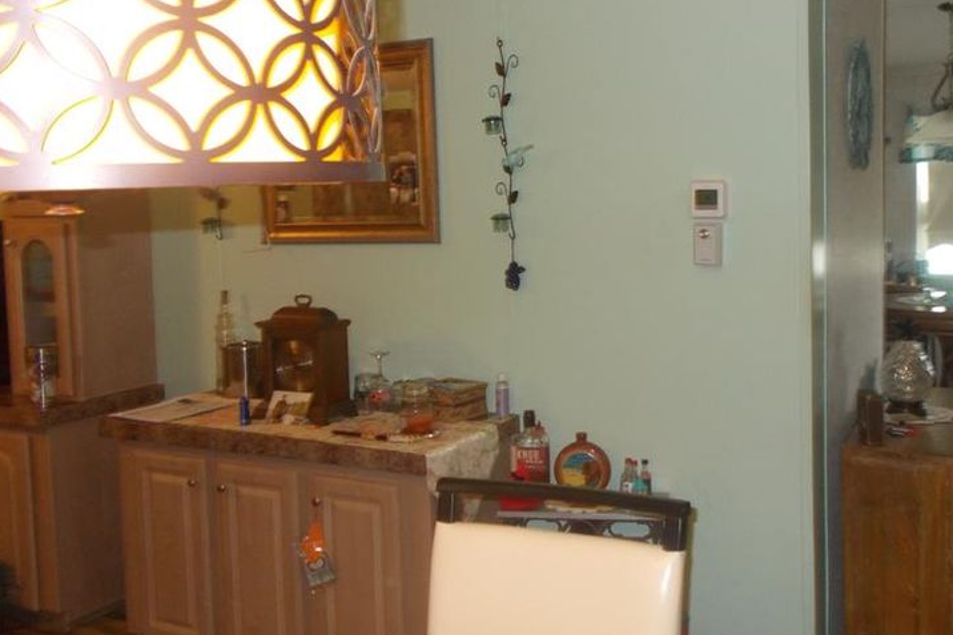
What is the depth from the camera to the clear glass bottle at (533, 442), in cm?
272.7
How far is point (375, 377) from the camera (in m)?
2.969
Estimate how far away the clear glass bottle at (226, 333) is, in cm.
334.4
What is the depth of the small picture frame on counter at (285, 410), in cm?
284.6
